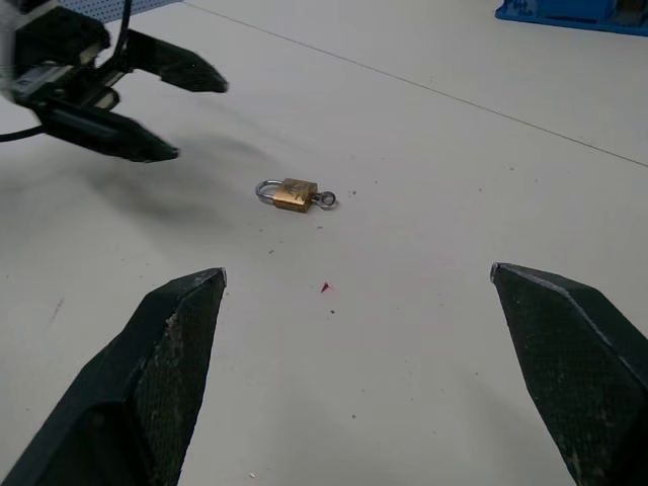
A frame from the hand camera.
Between point (97, 26) and the key @ (325, 197), the distance is 7 in.
The key @ (325, 197) appears at a camera distance of 11 in.
Of point (307, 243) and point (329, 387), the one nearer the lens is point (329, 387).
The distance between the lens and point (169, 468) is 3 in.
The camera's distance to point (365, 300) comes out to 8 in.
The depth of point (97, 26) is 9 in.
Between point (308, 338) and point (38, 301), the one closer to the camera is point (308, 338).
Point (38, 301) and point (329, 387) sit about 7 in from each other.
